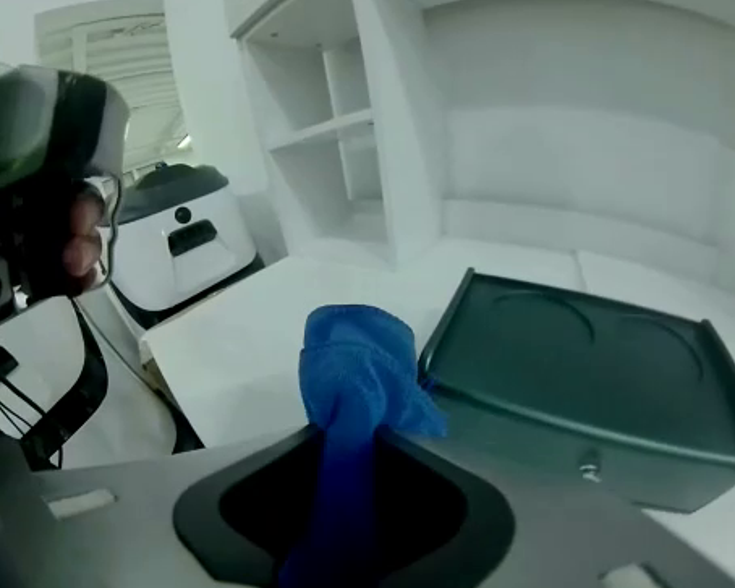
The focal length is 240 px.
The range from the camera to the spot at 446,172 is 51 cm.
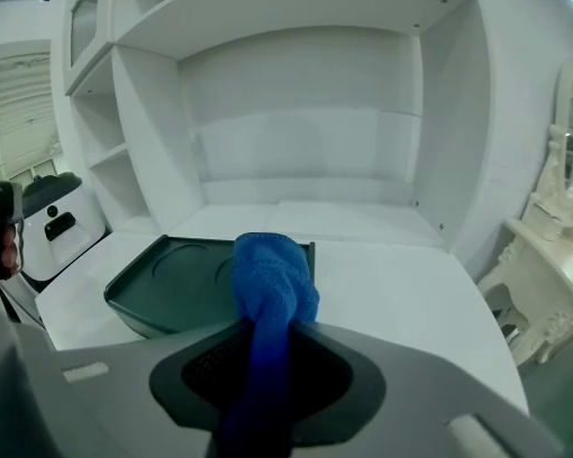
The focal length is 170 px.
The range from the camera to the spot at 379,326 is 19 cm.
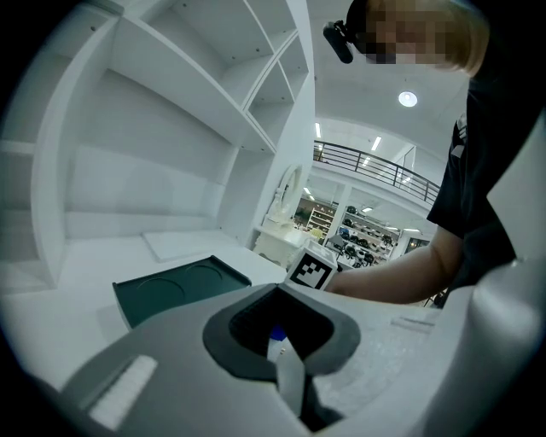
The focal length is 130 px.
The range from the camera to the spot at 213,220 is 71 cm.
